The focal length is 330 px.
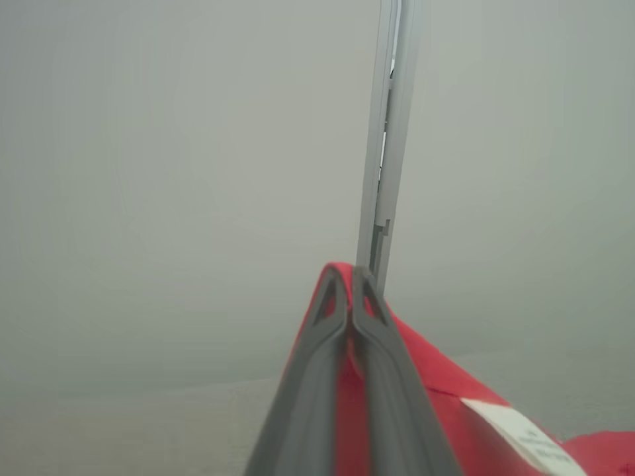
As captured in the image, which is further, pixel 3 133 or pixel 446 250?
pixel 446 250

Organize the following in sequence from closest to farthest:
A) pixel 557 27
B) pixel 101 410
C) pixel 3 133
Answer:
pixel 101 410, pixel 3 133, pixel 557 27

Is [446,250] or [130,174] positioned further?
[446,250]

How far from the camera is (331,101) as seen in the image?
558 mm

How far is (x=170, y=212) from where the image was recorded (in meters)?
0.57

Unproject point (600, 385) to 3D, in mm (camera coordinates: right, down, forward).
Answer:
(379, 201, 394)

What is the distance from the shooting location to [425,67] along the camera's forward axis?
0.57 metres

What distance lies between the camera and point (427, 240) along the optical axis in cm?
68.0

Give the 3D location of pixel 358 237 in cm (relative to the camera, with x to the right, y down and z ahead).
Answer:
(8.2, 0.0, 64.4)

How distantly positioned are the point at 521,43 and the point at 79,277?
89.9 centimetres

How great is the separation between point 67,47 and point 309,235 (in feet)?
1.50

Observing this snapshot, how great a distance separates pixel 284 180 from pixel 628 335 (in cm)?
111.0

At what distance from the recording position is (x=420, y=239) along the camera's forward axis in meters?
0.68

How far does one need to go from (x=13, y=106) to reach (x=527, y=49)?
0.86 metres

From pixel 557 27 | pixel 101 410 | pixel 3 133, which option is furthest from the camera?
pixel 557 27

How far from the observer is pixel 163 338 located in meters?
0.63

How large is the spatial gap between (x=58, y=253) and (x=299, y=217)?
38.8cm

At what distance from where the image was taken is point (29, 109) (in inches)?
19.14

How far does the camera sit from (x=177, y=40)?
19.43 inches

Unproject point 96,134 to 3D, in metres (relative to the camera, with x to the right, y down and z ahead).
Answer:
(-0.330, -0.155, 0.512)

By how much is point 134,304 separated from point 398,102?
0.59 metres

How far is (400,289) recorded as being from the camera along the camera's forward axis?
2.319ft

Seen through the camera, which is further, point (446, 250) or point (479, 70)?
point (446, 250)
